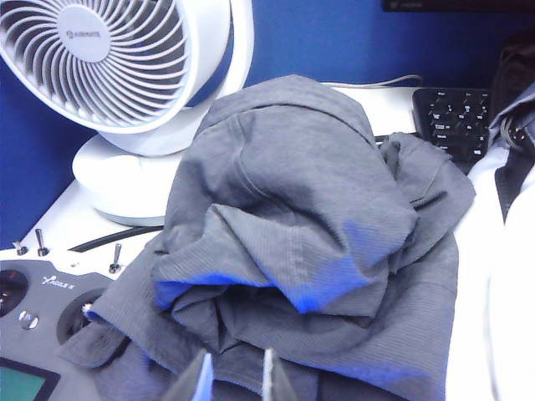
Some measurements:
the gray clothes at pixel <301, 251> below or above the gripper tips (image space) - Above.
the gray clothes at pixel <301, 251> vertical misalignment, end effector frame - 3.7 cm down.
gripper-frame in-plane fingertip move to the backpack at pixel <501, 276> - 13.3 cm right, 5.8 cm down.
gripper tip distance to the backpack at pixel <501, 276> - 17.7 cm.
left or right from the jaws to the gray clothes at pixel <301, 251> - Right.
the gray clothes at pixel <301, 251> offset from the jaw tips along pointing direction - 9.4 cm.
